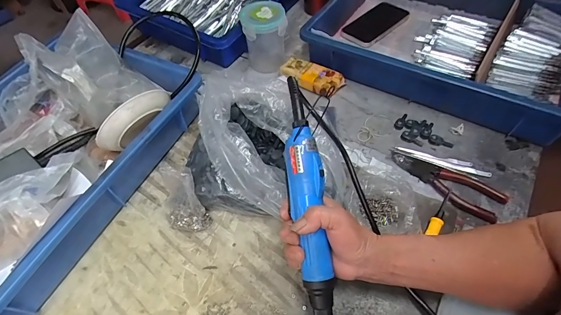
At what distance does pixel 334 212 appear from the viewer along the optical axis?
0.31 meters

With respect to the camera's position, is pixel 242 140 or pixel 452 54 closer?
pixel 242 140

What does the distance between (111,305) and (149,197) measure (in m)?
0.14

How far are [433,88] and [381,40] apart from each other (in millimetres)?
175

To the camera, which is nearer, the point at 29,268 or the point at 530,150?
the point at 29,268

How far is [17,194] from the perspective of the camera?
33.4 centimetres

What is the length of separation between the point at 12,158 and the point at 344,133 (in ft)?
1.49

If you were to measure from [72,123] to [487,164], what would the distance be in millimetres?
613

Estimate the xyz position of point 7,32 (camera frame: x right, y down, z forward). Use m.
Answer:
(-1.540, -0.704, 1.736)

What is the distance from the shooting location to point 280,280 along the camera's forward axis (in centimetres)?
37.0

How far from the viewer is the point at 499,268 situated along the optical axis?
29.2 centimetres

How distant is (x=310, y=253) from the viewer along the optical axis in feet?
1.04

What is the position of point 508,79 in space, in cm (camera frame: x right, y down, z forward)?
(35.5, -12.2, 48.0)

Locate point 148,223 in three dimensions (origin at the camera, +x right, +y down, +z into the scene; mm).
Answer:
(-180, 91, 422)

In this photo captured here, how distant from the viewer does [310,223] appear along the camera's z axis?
1.002 ft

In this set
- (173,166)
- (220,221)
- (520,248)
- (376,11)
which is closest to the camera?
(520,248)

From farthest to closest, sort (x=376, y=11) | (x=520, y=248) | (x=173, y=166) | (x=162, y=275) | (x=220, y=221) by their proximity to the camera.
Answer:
(x=376, y=11) → (x=173, y=166) → (x=220, y=221) → (x=162, y=275) → (x=520, y=248)

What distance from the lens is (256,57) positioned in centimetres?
58.3

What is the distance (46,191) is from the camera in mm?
365

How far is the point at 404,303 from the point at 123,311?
32.2 centimetres

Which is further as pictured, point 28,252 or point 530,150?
point 530,150

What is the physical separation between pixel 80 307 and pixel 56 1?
1.84 meters

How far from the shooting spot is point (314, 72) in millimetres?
526
